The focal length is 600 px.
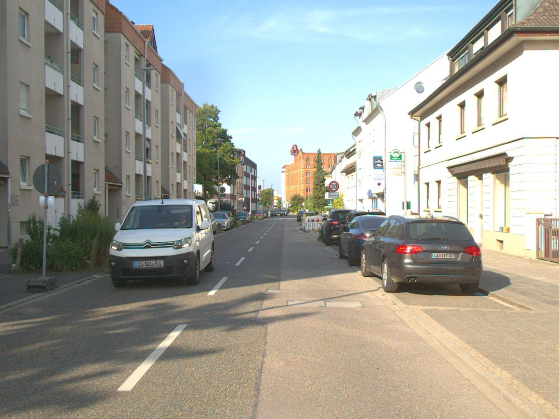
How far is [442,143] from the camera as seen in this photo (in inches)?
1185

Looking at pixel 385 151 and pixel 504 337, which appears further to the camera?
pixel 385 151

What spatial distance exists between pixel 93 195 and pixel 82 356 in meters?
27.5

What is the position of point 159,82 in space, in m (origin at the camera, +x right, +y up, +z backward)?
(-9.96, 10.02, -50.38)

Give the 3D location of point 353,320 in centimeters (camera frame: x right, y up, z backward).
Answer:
(104, -148, -839)

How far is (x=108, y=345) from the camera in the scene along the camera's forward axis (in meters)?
7.01

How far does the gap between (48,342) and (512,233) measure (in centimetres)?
1704

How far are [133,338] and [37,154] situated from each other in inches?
800

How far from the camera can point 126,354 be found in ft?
21.1

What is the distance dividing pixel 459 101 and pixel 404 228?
17.6m

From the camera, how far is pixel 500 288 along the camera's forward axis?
11.2m

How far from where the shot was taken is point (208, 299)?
10.5 meters

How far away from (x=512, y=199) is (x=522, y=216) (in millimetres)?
1067

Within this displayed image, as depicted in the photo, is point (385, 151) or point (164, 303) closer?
point (164, 303)

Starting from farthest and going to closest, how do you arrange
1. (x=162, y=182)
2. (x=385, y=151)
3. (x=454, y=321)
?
1. (x=162, y=182)
2. (x=385, y=151)
3. (x=454, y=321)

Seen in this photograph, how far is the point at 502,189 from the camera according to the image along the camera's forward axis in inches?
894

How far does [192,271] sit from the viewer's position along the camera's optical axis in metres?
12.7

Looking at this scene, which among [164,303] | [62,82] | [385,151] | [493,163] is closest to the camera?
[164,303]

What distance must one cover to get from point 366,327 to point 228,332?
1.80 meters

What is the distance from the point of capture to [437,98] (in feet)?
100

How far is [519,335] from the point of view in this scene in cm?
714

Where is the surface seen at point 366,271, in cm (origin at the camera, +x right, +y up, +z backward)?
(208, -139, -1424)
